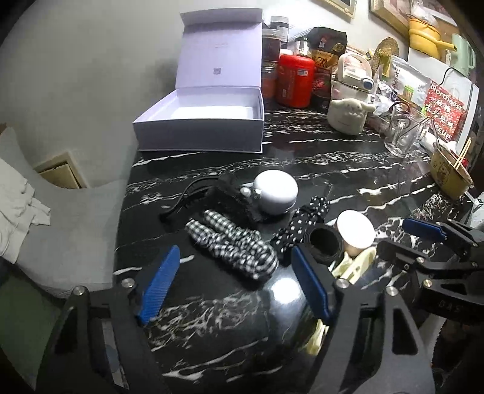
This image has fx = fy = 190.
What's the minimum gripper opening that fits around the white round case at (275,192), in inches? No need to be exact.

2

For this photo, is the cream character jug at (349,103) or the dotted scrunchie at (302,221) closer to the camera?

dotted scrunchie

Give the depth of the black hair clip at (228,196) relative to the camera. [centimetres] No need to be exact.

19

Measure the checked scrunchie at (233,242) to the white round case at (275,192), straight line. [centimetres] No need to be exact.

7

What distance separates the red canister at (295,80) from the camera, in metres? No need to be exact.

0.41

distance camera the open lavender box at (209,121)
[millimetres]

263

